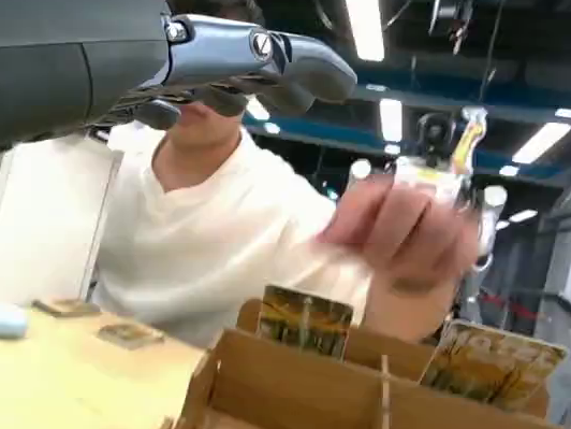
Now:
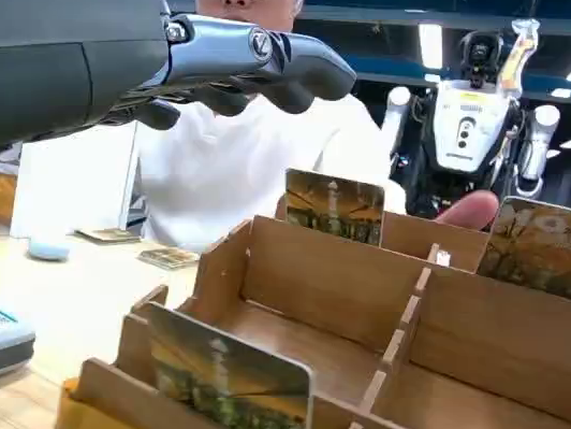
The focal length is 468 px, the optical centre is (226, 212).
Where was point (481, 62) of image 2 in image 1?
[436, 142]
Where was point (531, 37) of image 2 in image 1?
[480, 123]
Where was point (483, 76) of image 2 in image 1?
[438, 156]
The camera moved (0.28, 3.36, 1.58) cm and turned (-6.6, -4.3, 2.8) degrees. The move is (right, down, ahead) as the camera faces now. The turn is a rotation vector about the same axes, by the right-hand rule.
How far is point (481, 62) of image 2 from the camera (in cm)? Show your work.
Same point in image 1: (436, 142)
Lens distortion: small
Without the rotation = (436, 142) rotated by (6.6, 4.3, -2.8) degrees = (481, 70)
Parallax in y = 70 - 62 = 8 px, too small to triangulate
Depth ≈ 186.2 cm
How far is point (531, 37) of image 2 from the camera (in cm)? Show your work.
Same point in image 1: (480, 123)
Lens distortion: small
Without the rotation = (480, 123) rotated by (6.6, 4.3, -2.8) degrees = (530, 46)
Parallax in y = 46 - 37 = 9 px, too small to triangulate
Depth ≈ 172.2 cm
